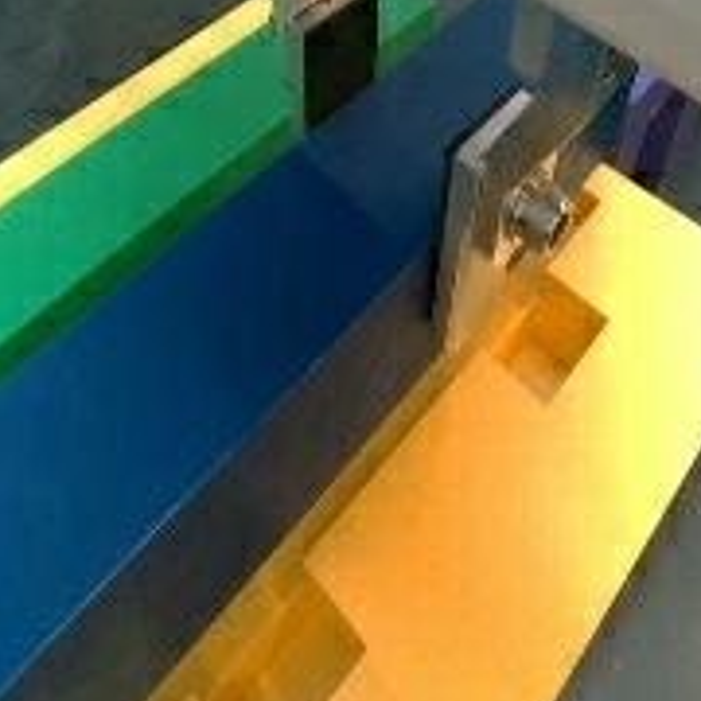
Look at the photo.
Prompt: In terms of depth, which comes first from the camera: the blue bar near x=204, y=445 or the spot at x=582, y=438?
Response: the blue bar near x=204, y=445

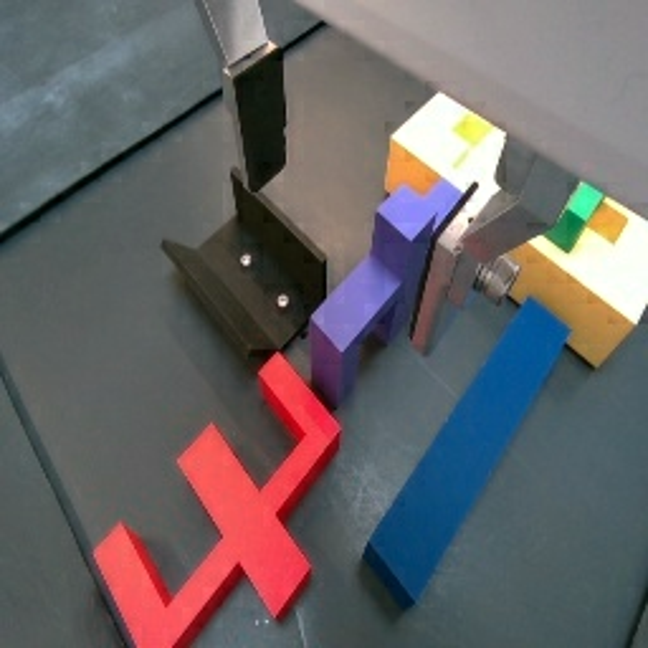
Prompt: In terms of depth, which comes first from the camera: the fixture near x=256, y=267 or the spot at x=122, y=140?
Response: the fixture near x=256, y=267

